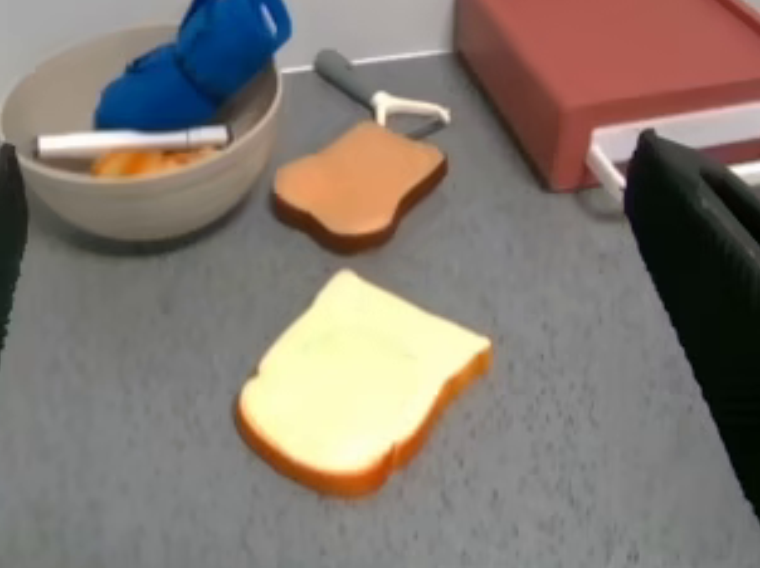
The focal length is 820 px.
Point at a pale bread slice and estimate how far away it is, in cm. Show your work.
Position in the image: (368, 365)
Edges: (289, 325), (424, 439)
Size in pixels = √((424 − 289)² + (439 − 325)²) = 177 px
True size ≈ 10.5 cm
Distance = focal length × true size ÷ size in pixels = 820 × 10.5 ÷ 177 = 48.6 cm
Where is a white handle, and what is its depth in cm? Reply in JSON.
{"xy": [720, 126], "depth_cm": 56.9}
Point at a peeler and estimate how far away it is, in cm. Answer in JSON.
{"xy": [335, 69], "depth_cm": 72.2}
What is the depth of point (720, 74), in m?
0.573
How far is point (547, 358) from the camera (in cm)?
48.6
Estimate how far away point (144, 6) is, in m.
0.704
